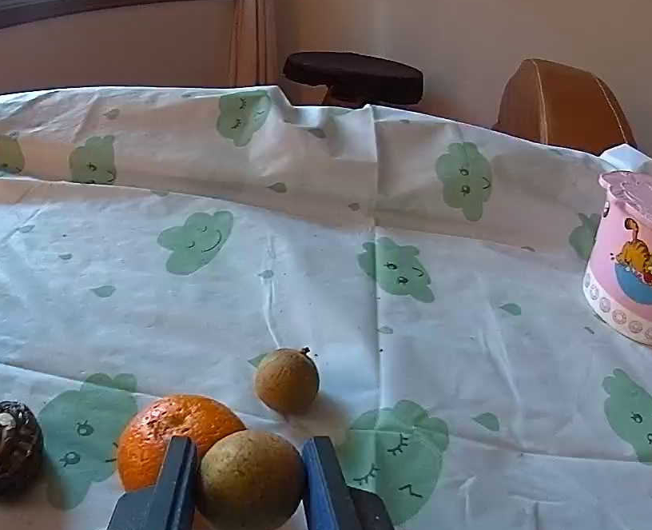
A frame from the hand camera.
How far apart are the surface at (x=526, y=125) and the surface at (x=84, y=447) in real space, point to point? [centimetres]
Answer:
139.8
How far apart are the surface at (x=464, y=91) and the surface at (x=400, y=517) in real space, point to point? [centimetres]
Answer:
240.5
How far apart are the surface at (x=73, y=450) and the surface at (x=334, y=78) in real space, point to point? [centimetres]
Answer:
194.8
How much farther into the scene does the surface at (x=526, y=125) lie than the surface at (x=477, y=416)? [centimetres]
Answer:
108.9
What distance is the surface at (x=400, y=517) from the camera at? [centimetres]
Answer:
15.7
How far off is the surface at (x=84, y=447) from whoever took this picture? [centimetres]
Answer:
16.2
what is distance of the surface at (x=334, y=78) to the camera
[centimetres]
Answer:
191.5
